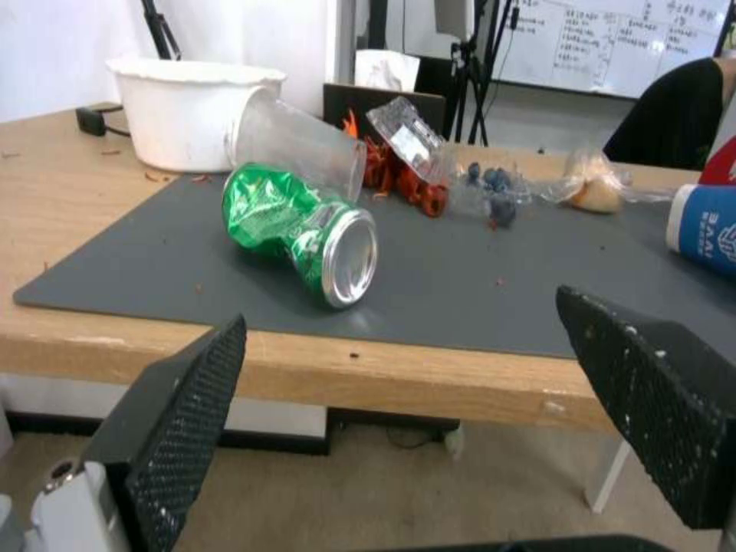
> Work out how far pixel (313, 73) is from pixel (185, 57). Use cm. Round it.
27 cm
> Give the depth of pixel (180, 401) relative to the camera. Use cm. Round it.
8 cm
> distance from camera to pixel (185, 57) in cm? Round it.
76 cm
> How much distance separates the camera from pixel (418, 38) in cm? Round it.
258 cm
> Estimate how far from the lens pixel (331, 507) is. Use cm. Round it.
105 cm
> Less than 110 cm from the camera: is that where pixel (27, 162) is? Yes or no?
Yes
